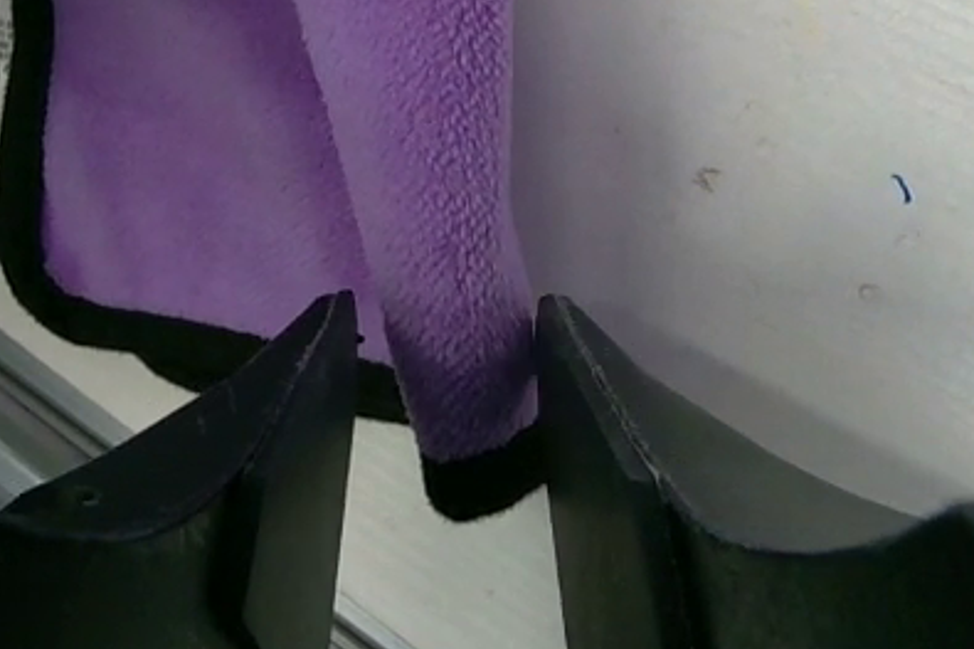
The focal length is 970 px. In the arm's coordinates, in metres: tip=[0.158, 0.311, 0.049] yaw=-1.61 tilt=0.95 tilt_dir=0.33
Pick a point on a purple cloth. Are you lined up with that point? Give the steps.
Purple cloth: at (277, 127)
Going straight down, the gripper lands at: (444, 319)
Error right in the picture: about -0.042 m
Error up in the picture: about 0.031 m
Picture right, in the arm's axes = (cos(yaw), sin(yaw)) = (cos(-1.61), sin(-1.61)) = (-0.039, -0.999)
Picture up, in the arm's axes = (-sin(yaw), cos(yaw)) = (0.999, -0.039)
Move = error right * picture right + error up * picture up = -0.042 * (-0.039, -0.999) + 0.031 * (0.999, -0.039) = (0.033, 0.041) m
New position = tip + move = (0.158, 0.311) + (0.033, 0.041) = (0.191, 0.352) m
Length of the move = sqrt(0.033^2 + 0.041^2) = 0.053 m
Lined up (within 0.02 m)? 0.053 >= 0.02, so no
